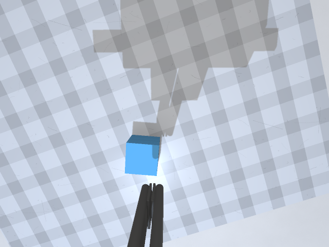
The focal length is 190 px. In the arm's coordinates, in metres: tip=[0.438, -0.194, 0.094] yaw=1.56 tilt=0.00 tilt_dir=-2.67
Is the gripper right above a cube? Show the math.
Cube: at (142, 155)
Spot straight below the gripper: (156, 169)
Offset right in the picture ~ -0.013 m
Offset up in the picture ~ 0.015 m
Picture right, in the arm's axes = (cos(yaw), sin(yaw)) = (cos(1.56), sin(1.56)) = (0.011, 1.000)
Picture up, in the arm's axes = (-sin(yaw), cos(yaw)) = (-1.000, 0.011)
Move = offset right * picture right + offset up * picture up = -0.013 * (0.011, 1.000) + 0.015 * (-1.000, 0.011) = (-0.015, -0.013) m
Goal = tip + move = (0.438, -0.194) + (-0.015, -0.013) = (0.423, -0.207) m
Length of the move = sqrt((-0.015)**2 + (-0.013)**2) = 0.01985 m
Lined up (within 0.02 m)? 0.01985 < 0.02, so yes
